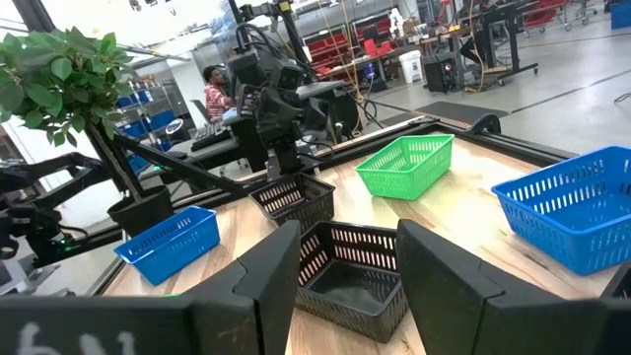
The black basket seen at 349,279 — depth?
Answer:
~374mm
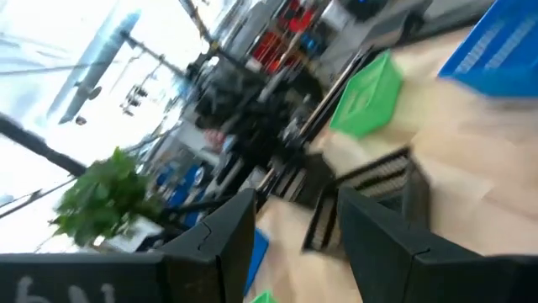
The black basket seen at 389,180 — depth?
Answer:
~335mm
